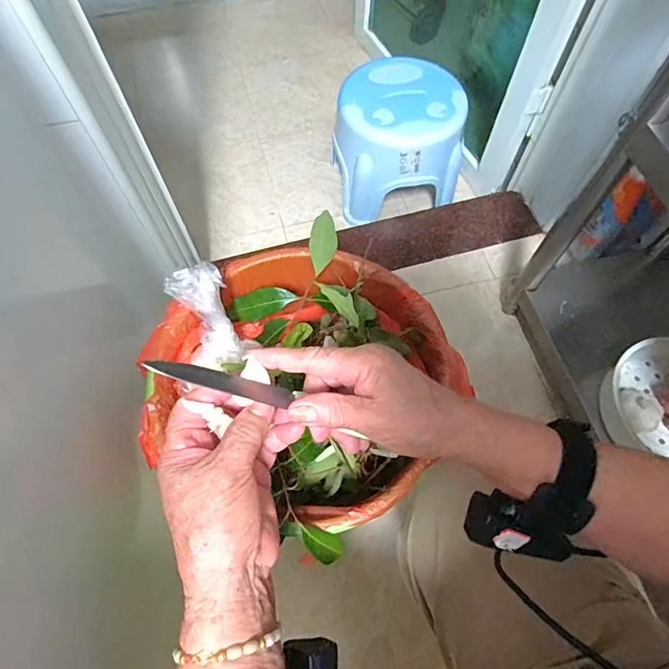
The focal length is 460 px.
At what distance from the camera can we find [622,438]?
2.235ft

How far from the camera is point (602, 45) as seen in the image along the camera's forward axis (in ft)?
2.411

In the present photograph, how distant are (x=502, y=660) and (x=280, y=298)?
0.403 meters

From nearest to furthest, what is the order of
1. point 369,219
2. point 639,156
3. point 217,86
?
point 639,156 < point 369,219 < point 217,86

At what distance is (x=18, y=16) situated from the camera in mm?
407

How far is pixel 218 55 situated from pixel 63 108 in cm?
113.3

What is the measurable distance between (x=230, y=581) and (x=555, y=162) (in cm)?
99.6

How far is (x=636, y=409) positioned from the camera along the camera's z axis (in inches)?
26.57

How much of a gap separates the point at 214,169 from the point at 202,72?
43.3cm

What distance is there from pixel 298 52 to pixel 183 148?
1.578 ft

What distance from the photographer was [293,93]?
4.321ft

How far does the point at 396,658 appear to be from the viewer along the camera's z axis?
64.8cm

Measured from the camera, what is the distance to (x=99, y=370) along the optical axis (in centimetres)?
69.1

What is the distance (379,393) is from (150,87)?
1462 mm

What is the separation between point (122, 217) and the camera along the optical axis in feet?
2.076

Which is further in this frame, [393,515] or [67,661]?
[393,515]

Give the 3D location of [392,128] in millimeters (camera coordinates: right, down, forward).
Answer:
(115, -411, 912)

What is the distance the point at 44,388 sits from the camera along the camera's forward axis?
599 millimetres

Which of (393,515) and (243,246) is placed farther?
(243,246)

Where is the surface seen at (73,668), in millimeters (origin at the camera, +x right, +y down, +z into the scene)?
(-294, 376, 515)

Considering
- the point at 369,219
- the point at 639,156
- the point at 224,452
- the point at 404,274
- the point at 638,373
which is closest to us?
the point at 224,452

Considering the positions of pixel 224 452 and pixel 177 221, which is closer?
pixel 224 452

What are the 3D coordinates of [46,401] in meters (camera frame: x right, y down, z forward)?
(-0.376, 0.087, 0.597)
